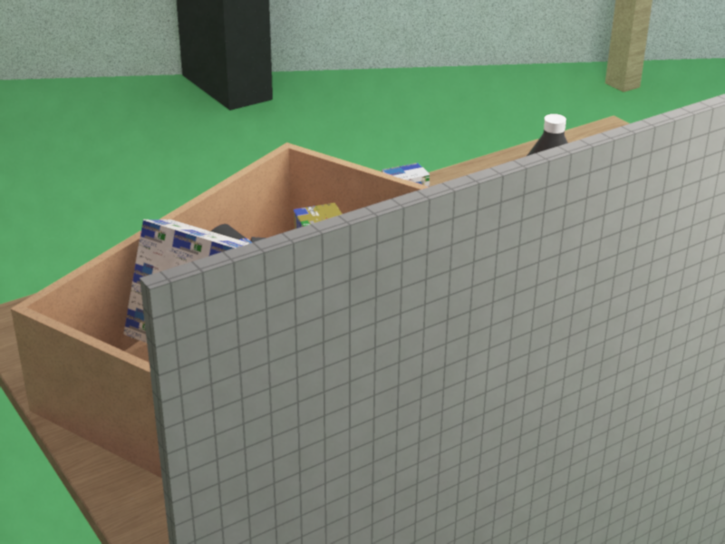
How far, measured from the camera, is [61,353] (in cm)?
149.5

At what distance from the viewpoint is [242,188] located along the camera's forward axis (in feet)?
6.06

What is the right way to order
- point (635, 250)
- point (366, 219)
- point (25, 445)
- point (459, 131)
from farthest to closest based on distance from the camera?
point (459, 131) → point (25, 445) → point (635, 250) → point (366, 219)

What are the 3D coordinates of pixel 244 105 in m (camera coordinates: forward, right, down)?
(4.705, -0.479, -0.673)

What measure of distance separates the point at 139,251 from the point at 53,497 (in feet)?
4.38

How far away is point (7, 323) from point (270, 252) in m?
0.91

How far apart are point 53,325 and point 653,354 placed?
0.76 meters

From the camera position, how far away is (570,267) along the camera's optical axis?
1257 mm

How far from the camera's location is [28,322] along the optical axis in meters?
1.51

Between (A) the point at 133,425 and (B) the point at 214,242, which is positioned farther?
(B) the point at 214,242

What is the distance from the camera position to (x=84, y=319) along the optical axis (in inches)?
63.97

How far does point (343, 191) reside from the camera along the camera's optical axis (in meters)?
1.90

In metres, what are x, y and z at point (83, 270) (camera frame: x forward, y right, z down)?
(1.597, -0.383, -0.002)

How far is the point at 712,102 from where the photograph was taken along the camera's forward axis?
50.55 inches

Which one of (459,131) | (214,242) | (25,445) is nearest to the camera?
(214,242)

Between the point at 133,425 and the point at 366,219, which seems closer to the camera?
the point at 366,219

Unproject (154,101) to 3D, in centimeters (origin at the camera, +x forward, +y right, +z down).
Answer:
(475.6, -85.1, -69.9)

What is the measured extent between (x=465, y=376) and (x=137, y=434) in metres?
0.47

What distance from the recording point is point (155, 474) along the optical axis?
1.50 meters

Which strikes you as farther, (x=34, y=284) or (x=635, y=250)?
(x=34, y=284)

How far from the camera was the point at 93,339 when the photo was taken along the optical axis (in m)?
1.46

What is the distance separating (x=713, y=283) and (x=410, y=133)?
313.9 cm

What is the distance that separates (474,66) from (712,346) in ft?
12.24
